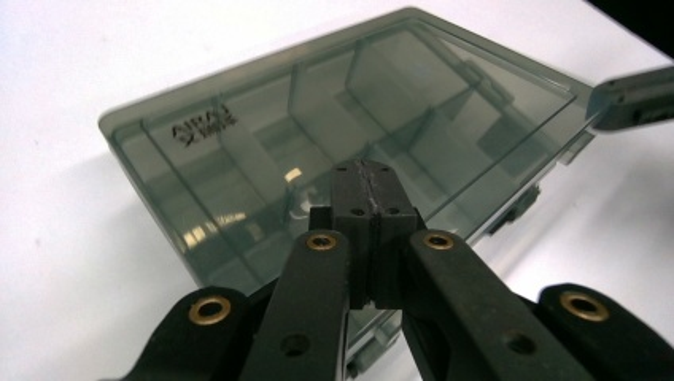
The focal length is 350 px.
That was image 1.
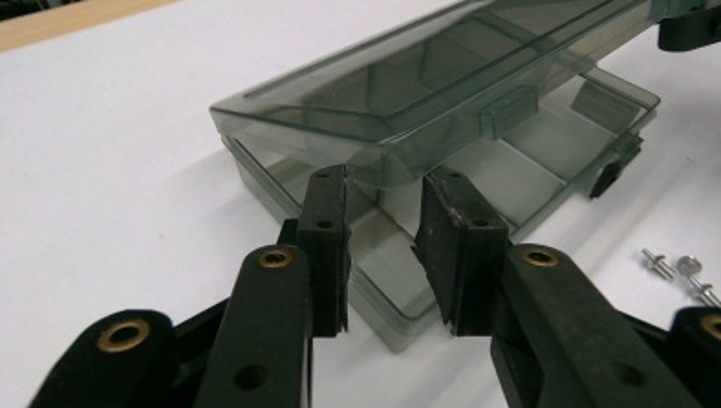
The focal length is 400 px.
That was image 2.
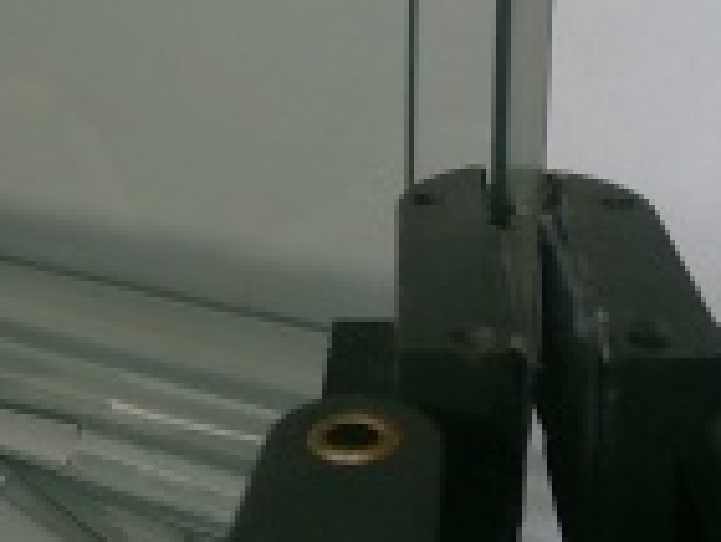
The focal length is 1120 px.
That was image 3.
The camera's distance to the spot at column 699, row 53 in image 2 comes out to 32.5 centimeters.
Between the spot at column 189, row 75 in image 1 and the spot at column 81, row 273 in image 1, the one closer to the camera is the spot at column 81, row 273 in image 1.
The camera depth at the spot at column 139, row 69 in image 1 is 21.5 centimeters.
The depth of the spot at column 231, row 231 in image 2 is 20.2 centimeters.
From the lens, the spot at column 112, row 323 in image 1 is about 14.6 centimeters away.
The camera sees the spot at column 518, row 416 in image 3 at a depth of 7.5 centimeters.
